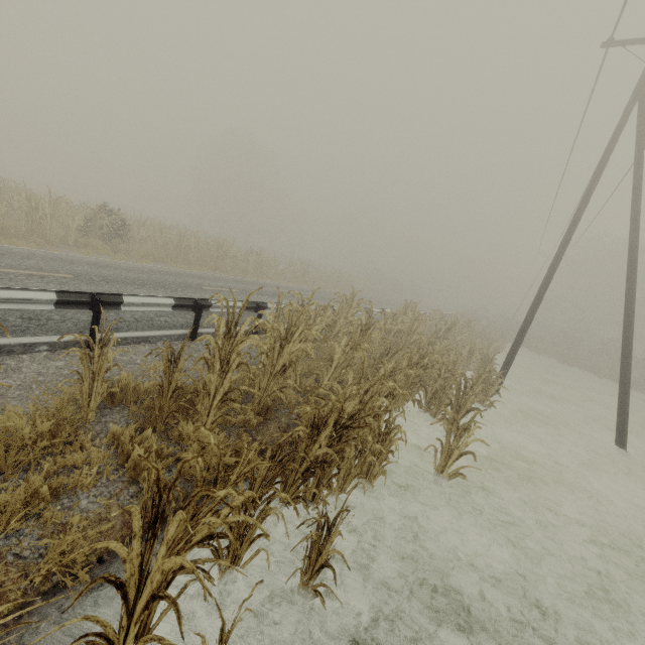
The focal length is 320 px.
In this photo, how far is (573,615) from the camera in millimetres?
3996

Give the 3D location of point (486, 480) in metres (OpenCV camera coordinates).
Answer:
(3.27, 3.15, 6.45)

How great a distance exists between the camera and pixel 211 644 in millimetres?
2574

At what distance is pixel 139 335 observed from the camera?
6312mm

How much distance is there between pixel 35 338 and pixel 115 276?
201 inches

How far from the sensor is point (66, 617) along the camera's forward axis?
2.31 meters

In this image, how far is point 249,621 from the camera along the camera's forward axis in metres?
2.81

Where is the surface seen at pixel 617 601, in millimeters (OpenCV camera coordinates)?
(4070, 3848, 4453)

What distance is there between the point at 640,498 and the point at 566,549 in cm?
492

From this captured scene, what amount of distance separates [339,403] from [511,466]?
6195mm

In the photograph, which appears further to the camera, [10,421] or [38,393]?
[38,393]

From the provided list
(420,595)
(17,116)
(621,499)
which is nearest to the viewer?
(420,595)

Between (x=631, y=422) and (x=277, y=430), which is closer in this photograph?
(x=277, y=430)

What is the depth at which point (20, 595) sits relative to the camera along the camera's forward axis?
2.25 metres

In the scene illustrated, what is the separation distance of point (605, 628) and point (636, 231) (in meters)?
11.0

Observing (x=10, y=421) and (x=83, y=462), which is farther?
(x=83, y=462)

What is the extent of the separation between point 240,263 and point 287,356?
18.5 metres

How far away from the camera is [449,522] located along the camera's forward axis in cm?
489

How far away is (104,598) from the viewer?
251cm

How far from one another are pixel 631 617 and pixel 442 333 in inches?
443

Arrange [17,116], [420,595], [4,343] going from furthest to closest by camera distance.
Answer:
[17,116]
[4,343]
[420,595]

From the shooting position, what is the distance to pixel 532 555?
15.7 ft

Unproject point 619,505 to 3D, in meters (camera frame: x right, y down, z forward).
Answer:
(6.68, 4.11, 7.25)
